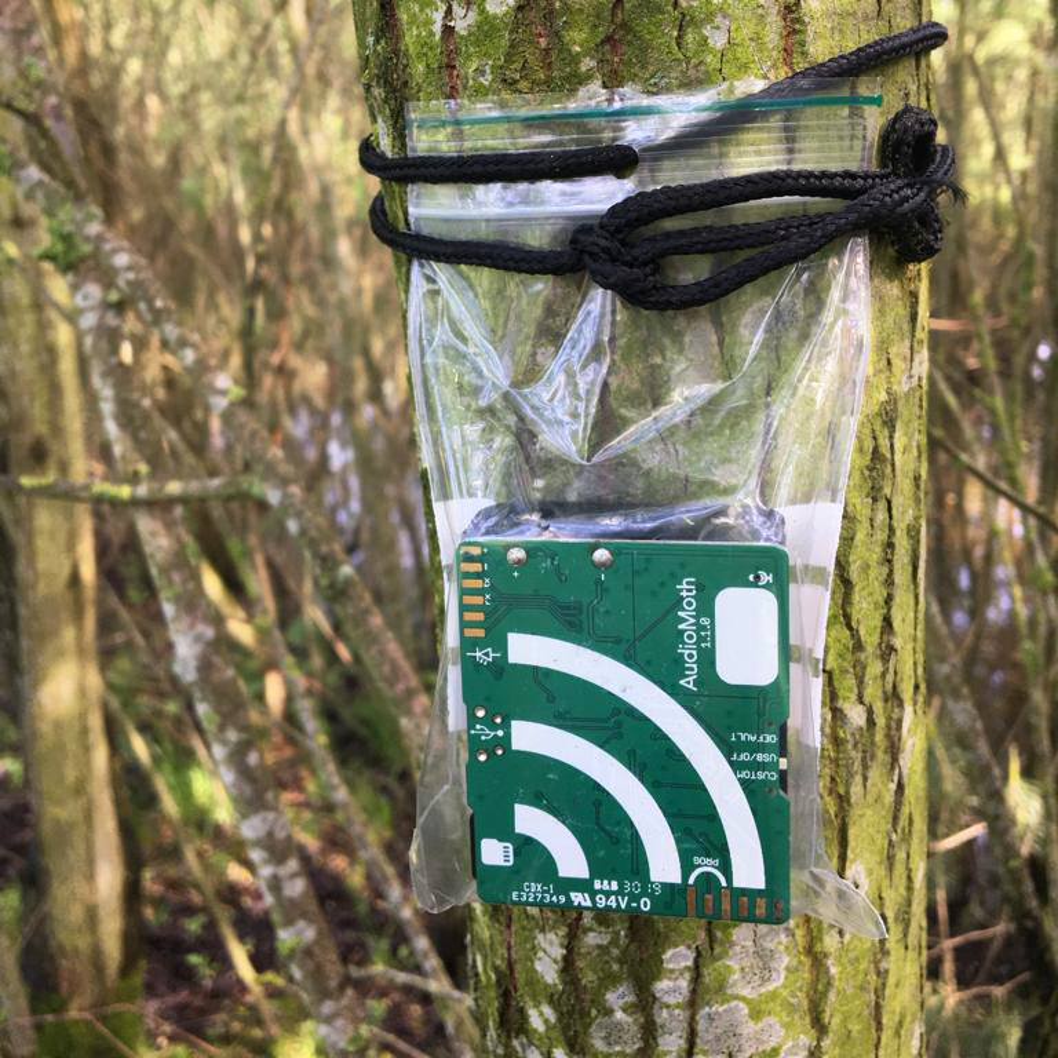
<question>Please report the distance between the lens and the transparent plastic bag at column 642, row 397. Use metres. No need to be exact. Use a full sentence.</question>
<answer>The camera sees the transparent plastic bag at column 642, row 397 at a depth of 0.25 metres.</answer>
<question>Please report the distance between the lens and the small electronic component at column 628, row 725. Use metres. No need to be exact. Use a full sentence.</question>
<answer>The camera sees the small electronic component at column 628, row 725 at a depth of 0.25 metres.</answer>
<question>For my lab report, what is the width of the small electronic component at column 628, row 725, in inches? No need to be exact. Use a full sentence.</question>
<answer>To grasp the small electronic component at column 628, row 725, the gripper must open about 2 inches.</answer>
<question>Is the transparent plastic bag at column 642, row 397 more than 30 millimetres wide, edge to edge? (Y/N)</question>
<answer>Y.</answer>
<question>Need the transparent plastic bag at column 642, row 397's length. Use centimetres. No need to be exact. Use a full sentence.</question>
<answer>The object referred to as the transparent plastic bag at column 642, row 397 is roughly 13 centimetres long.</answer>
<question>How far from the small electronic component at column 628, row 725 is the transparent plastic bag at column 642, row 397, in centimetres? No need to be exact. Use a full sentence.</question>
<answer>The distance separating the transparent plastic bag at column 642, row 397 and the small electronic component at column 628, row 725 is roughly 5 centimetres.</answer>
